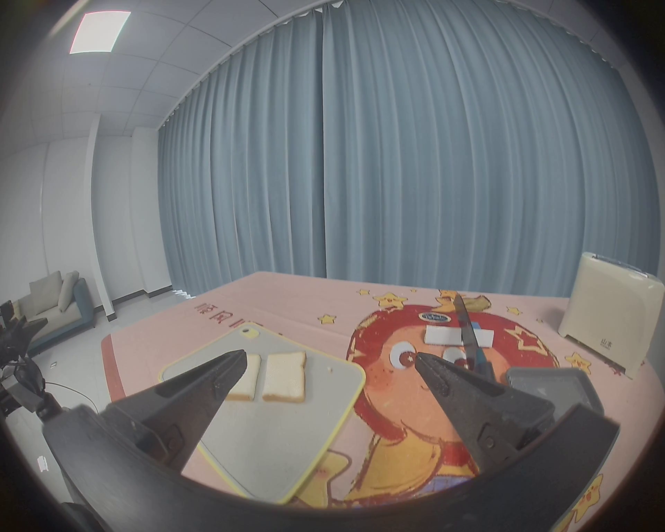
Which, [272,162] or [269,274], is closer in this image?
[269,274]

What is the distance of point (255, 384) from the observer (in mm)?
190

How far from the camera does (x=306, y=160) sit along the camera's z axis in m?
1.006

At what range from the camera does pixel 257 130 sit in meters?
1.113

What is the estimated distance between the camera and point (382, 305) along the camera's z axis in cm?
39.9

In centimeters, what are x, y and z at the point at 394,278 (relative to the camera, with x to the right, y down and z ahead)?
(35.5, 6.8, 100.5)

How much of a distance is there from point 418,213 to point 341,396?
92.4 centimetres

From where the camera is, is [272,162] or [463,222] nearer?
[463,222]

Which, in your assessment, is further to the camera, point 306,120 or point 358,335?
point 306,120

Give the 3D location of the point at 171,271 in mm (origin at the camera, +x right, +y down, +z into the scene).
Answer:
(-2707, 80, 2391)

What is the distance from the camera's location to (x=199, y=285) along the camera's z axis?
200.9 cm

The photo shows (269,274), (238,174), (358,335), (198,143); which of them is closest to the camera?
(358,335)

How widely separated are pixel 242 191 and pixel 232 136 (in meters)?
0.514

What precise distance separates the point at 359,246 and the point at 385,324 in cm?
74.3

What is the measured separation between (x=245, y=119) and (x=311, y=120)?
68.3 cm

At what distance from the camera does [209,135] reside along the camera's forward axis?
4.356 ft

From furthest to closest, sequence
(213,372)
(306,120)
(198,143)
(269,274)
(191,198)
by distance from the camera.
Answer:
(191,198) → (198,143) → (306,120) → (269,274) → (213,372)

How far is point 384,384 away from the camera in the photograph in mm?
194

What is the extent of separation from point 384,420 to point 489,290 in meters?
1.054

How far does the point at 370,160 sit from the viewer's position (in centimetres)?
90.0

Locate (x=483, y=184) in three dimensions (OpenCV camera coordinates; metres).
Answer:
(0.758, -0.415, 0.688)

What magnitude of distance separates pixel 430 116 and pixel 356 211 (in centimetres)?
67.0

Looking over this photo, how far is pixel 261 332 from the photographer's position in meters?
0.304
